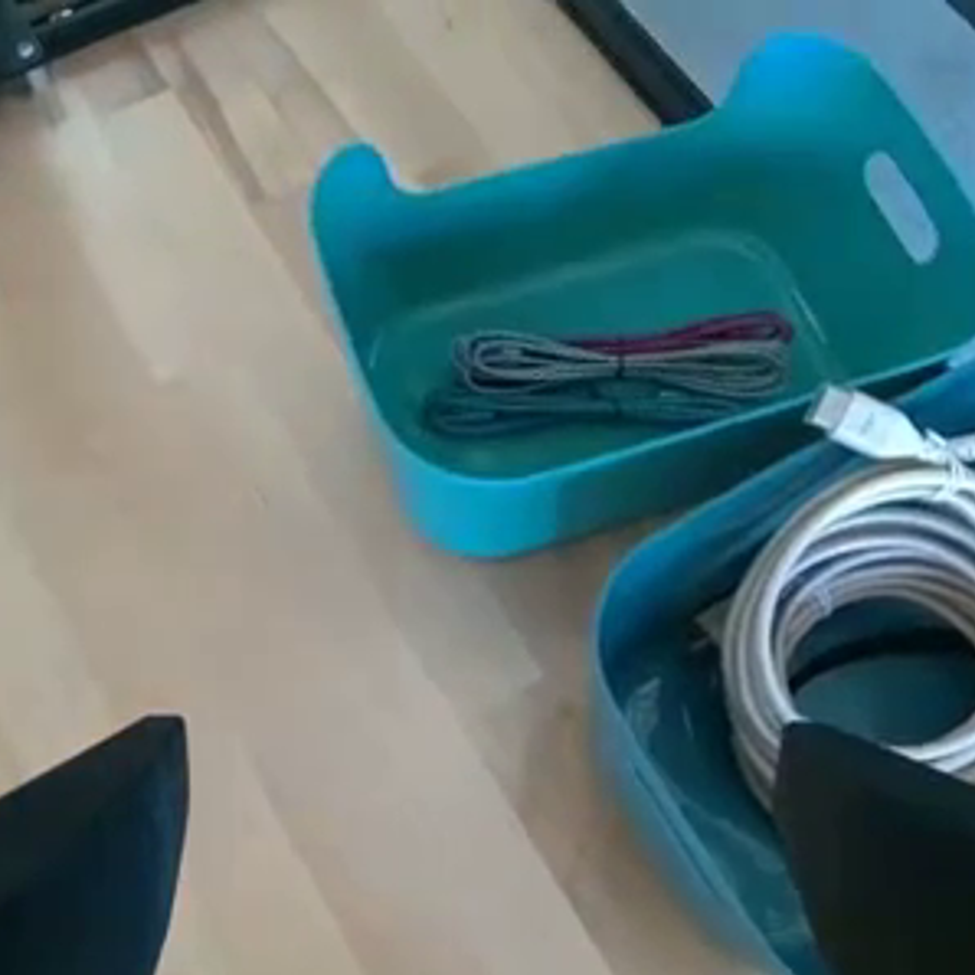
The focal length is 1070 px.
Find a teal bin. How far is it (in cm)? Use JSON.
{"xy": [714, 217], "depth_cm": 57.8}
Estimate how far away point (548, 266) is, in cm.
57.6
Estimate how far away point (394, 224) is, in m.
0.520
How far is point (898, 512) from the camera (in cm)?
42.1
